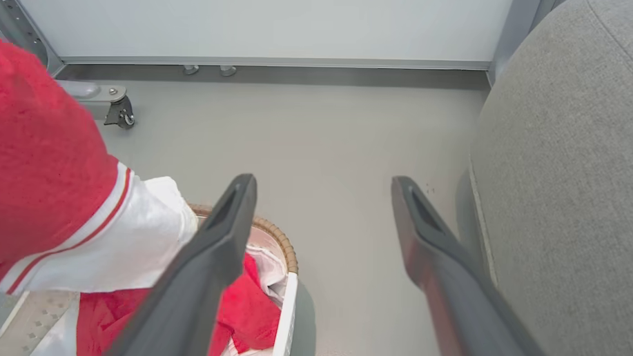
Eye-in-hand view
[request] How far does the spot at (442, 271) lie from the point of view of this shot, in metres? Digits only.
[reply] 0.076
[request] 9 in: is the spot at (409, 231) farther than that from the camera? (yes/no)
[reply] No
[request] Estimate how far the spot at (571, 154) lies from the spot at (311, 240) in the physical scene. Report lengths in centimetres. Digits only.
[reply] 35.4
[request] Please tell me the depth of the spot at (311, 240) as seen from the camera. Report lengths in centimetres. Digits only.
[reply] 51.8
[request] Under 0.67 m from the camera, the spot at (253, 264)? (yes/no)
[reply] Yes
